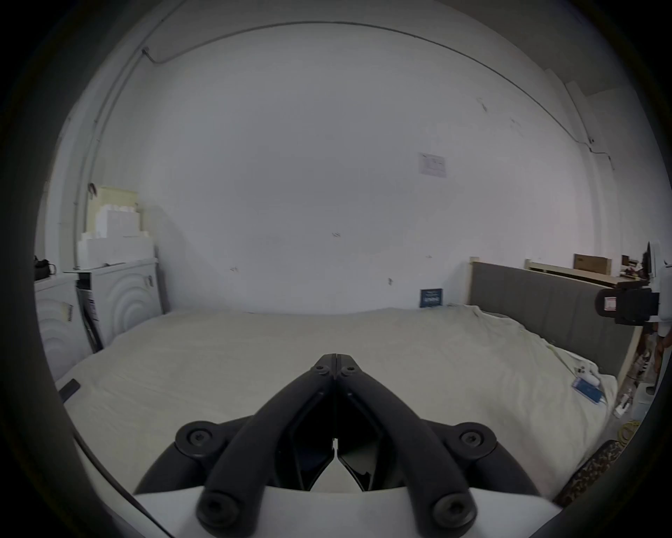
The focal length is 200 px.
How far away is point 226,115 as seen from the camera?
3.242 ft

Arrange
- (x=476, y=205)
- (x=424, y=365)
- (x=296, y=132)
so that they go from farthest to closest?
(x=476, y=205)
(x=296, y=132)
(x=424, y=365)

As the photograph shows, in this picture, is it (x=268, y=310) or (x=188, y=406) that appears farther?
(x=268, y=310)

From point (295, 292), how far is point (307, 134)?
3.294 ft

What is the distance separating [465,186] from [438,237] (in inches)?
18.62

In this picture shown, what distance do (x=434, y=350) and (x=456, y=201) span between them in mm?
1065

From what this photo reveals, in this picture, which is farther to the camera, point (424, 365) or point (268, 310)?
point (268, 310)

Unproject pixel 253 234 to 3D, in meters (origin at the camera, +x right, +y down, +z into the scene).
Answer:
(-0.509, -0.215, 1.131)

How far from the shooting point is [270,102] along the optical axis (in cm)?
100.3

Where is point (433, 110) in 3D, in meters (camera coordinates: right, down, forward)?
(0.751, -1.233, 1.083)

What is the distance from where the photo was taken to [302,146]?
1.075 meters

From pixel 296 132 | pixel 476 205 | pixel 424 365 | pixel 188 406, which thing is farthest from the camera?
pixel 476 205

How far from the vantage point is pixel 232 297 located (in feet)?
3.829

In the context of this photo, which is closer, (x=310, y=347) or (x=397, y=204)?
(x=310, y=347)

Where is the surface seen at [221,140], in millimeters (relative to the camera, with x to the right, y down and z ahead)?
(-784, -881, 1019)

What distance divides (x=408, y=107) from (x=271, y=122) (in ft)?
3.230

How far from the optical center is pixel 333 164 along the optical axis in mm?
1106

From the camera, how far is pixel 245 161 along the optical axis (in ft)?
3.475

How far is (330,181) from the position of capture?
1121mm

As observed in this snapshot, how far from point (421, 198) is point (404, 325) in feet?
2.668

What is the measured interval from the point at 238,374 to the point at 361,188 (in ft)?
3.708

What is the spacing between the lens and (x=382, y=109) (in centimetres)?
106.5

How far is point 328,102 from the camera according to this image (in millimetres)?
1035
